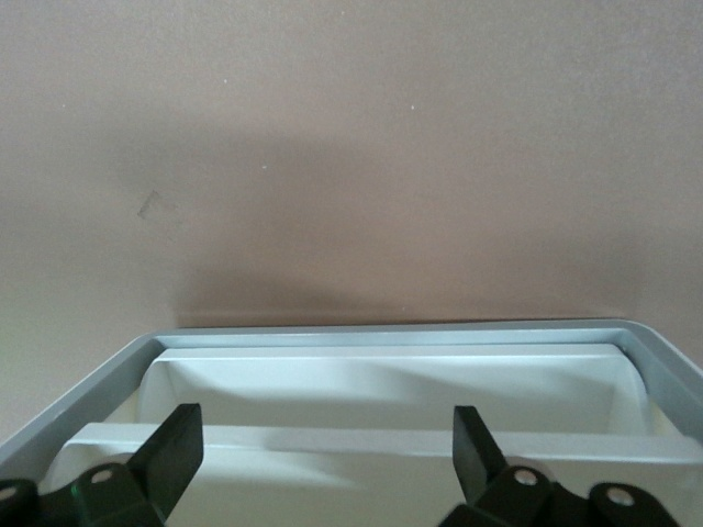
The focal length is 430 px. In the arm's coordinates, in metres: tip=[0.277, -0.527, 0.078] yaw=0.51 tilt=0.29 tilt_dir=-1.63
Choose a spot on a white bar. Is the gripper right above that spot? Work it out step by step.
White bar: at (363, 440)
Spot straight below the gripper: (357, 338)
Error right in the image ≈ 0.014 m
Error up in the image ≈ -0.006 m
Image right, in the arm's axes = (cos(yaw), sin(yaw)) = (cos(0.51), sin(0.51)) = (0.873, 0.488)
Image up, in the arm's axes = (-sin(yaw), cos(yaw)) = (-0.488, 0.873)
Move = error right × image right + error up × image up = 0.014 × (0.873, 0.488) + (-0.006) × (-0.488, 0.873) = (0.015, 0.002) m
New position = tip + move = (0.277, -0.527) + (0.015, 0.002) = (0.292, -0.525) m
Distance to move = √(0.015² + 0.002²) = 0.015 m
Lined up (within 0.02 m)? 0.015 < 0.02, so yes
